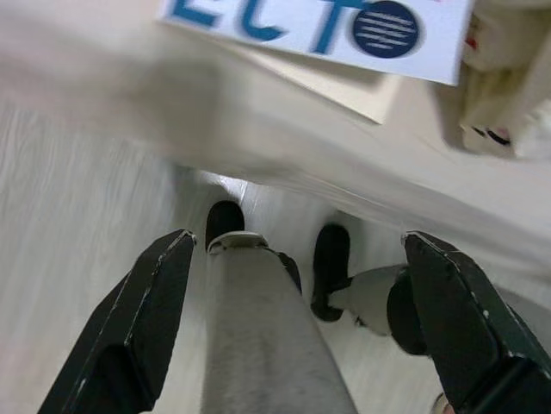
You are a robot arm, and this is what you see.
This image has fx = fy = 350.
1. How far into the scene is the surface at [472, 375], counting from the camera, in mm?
The surface at [472, 375] sits about 74 mm away.
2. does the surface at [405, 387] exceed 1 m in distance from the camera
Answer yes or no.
no
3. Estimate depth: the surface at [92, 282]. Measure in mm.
Somewhere near 600 mm.
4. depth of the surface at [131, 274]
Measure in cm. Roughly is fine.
That's 8 cm.
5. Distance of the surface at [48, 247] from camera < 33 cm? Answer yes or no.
no
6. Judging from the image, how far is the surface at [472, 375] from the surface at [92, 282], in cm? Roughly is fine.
~65 cm
